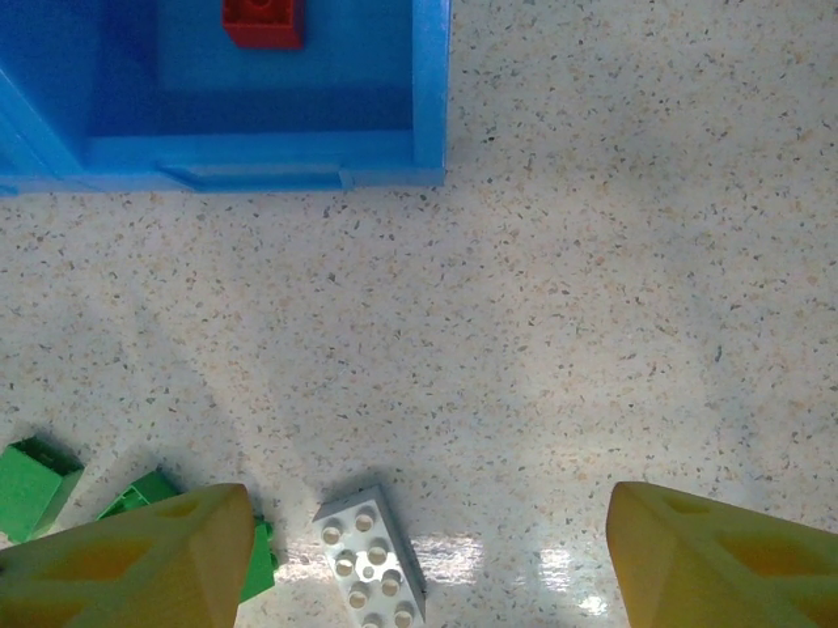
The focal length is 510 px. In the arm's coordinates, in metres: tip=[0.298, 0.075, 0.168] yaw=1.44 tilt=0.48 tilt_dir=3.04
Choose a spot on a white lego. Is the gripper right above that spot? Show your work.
White lego: pixel (368, 559)
Going straight down, the gripper lands at: (431, 395)
Gap right in the image: about -0.030 m
Gap up in the image: about -0.072 m
Image right, in the arm's axes = (cos(yaw), sin(yaw)) = (cos(1.44), sin(1.44)) = (0.130, 0.991)
Image up, in the arm's axes = (-sin(yaw), cos(yaw)) = (-0.991, 0.130)
Move = gap right * image right + gap up * image up = -0.030 * (0.130, 0.991) + (-0.072) * (-0.991, 0.130) = (0.067, -0.039) m
Goal = tip + move = (0.298, 0.075) + (0.067, -0.039) = (0.365, 0.036) m
Length of the move = sqrt(0.067^2 + (-0.039)^2) = 0.078 m
Lined up (within 0.02 m)? 0.078 >= 0.02, so no
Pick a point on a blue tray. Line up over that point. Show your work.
Blue tray: pixel (135, 94)
Going straight down, the gripper lands at: (431, 395)
Gap right in the image: about -0.129 m
Gap up in the image: about 0.136 m
Image right, in the arm's axes = (cos(yaw), sin(yaw)) = (cos(1.44), sin(1.44)) = (0.130, 0.991)
Image up, in the arm's axes = (-sin(yaw), cos(yaw)) = (-0.991, 0.130)
Move = gap right * image right + gap up * image up = -0.129 * (0.130, 0.991) + 0.136 * (-0.991, 0.130) = (-0.152, -0.110) m
Goal = tip + move = (0.298, 0.075) + (-0.152, -0.110) = (0.146, -0.035) m
Length of the move = sqrt((-0.152)^2 + (-0.110)^2) = 0.188 m
Lined up to begin with (within 0.02 m)? 0.188 >= 0.02, so no
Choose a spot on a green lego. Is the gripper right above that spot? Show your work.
Green lego: pixel (39, 476)
Going straight down, the gripper lands at: (431, 395)
Gap right in the image: about -0.187 m
Gap up in the image: about -0.037 m
Image right, in the arm's axes = (cos(yaw), sin(yaw)) = (cos(1.44), sin(1.44)) = (0.130, 0.991)
Image up, in the arm's axes = (-sin(yaw), cos(yaw)) = (-0.991, 0.130)
Move = gap right * image right + gap up * image up = -0.187 * (0.130, 0.991) + (-0.037) * (-0.991, 0.130) = (0.012, -0.190) m
Goal = tip + move = (0.298, 0.075) + (0.012, -0.190) = (0.310, -0.115) m
Length of the move = sqrt(0.012^2 + (-0.190)^2) = 0.190 m
Lined up (within 0.02 m)? 0.190 >= 0.02, so no
